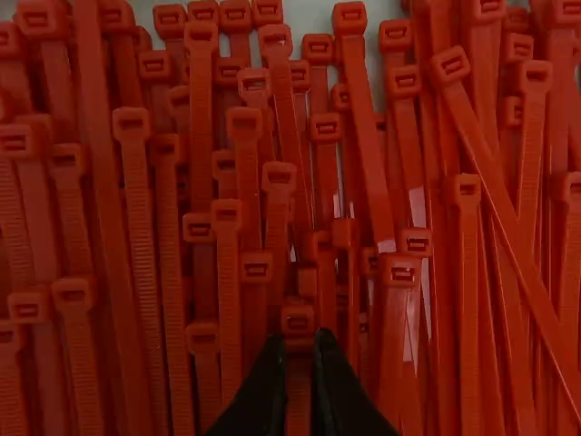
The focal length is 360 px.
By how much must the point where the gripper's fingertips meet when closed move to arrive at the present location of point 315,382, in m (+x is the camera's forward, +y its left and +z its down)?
(-0.011, -0.004, 0.004)

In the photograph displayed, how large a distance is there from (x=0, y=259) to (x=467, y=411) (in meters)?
0.13

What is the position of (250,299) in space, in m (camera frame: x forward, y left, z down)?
(0.094, 0.013, 0.021)

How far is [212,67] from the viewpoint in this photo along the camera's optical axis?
98mm

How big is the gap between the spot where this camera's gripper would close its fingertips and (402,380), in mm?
29

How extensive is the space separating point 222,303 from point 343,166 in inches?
2.00

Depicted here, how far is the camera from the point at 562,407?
0.335ft

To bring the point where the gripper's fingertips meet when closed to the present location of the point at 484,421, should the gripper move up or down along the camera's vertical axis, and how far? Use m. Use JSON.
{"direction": "down", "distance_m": 0.022}

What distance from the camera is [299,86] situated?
3.98 inches

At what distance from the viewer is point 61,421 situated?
0.298 ft

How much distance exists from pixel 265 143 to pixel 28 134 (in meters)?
0.06

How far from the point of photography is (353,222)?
0.10 m

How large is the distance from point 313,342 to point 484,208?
60mm

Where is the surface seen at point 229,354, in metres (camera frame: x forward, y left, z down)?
(0.093, 0.018, 0.035)

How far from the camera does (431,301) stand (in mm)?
99

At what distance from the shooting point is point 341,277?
0.10m

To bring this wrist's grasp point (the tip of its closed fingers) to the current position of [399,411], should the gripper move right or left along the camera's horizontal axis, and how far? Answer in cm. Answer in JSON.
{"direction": "right", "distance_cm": 2.7}

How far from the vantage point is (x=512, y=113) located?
0.320 feet

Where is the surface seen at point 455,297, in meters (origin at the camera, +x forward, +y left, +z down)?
(0.099, -0.044, 0.021)

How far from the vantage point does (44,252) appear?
8.9cm

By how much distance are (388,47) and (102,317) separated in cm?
10.7

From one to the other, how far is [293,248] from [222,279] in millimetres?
21
